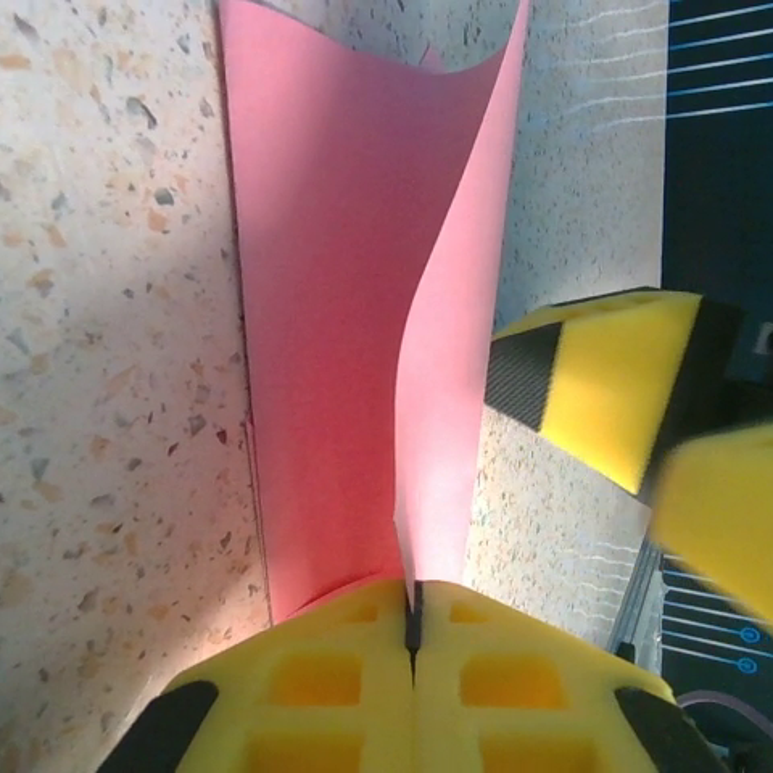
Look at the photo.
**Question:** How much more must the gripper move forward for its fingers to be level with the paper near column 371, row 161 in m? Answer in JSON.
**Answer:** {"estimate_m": 0.054}

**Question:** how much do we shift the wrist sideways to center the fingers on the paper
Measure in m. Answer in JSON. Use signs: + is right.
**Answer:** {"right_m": -0.009}

